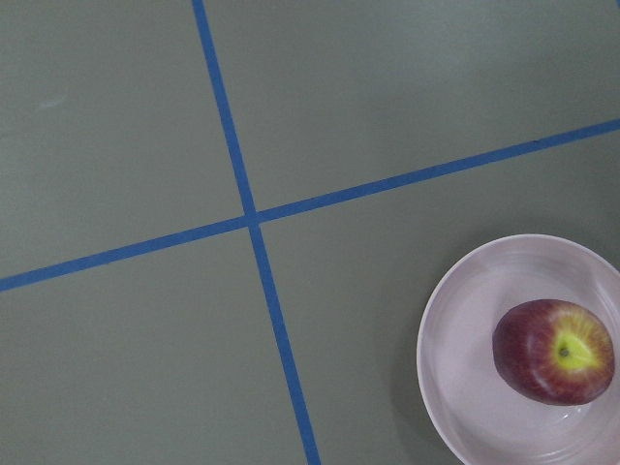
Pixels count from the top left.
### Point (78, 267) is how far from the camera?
~14.4 in

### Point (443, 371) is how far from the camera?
~14.4 in

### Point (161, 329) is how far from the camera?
~14.3 in

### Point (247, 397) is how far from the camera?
~14.1 in

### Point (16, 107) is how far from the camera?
~15.0 in

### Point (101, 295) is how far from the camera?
~14.3 in

